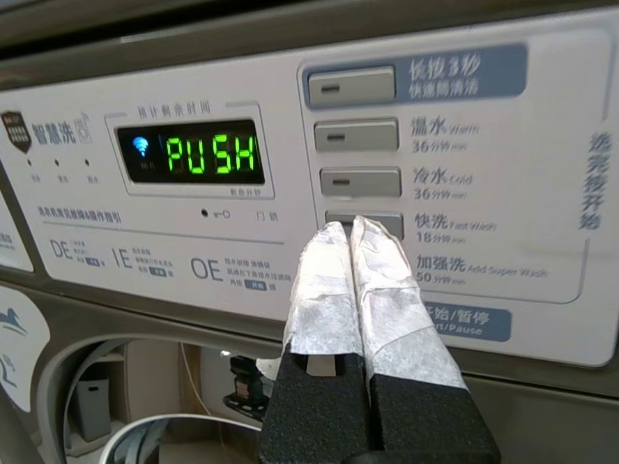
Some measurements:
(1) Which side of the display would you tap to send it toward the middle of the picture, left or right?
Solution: left
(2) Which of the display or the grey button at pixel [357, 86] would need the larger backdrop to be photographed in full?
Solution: the display
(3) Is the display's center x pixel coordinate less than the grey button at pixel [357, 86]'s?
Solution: yes
